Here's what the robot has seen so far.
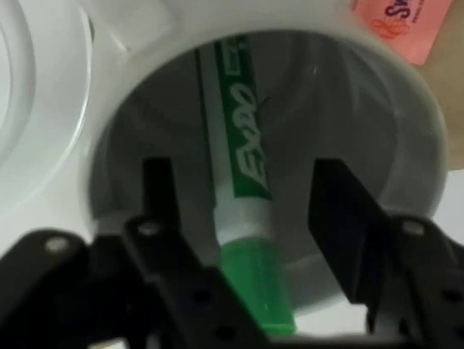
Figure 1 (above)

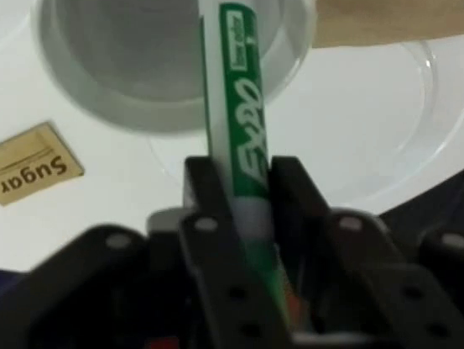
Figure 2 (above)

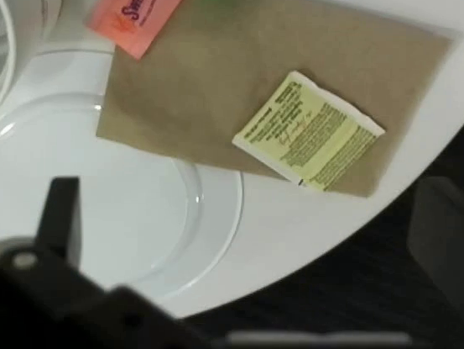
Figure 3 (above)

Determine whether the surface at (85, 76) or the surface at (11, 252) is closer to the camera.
the surface at (11, 252)

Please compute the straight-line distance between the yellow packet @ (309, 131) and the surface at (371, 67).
4.7 centimetres

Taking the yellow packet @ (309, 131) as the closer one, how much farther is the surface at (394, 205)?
93.1 centimetres

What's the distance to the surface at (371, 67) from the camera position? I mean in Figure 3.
34.2 centimetres

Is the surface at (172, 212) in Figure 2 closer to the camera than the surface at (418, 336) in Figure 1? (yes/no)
no

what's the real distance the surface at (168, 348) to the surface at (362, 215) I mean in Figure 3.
32.1 centimetres

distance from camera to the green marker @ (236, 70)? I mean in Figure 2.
17.5 centimetres

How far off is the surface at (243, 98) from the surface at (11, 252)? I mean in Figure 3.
24.6 centimetres

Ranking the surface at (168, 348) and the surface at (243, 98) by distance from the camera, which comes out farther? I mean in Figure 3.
the surface at (243, 98)

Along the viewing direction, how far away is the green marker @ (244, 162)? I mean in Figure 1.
18.3 centimetres

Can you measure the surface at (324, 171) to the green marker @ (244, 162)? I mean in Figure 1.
2.7 centimetres

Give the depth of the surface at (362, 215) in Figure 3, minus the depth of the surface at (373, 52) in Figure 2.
5.5 centimetres

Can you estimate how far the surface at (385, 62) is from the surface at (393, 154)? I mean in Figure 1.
4.1 centimetres

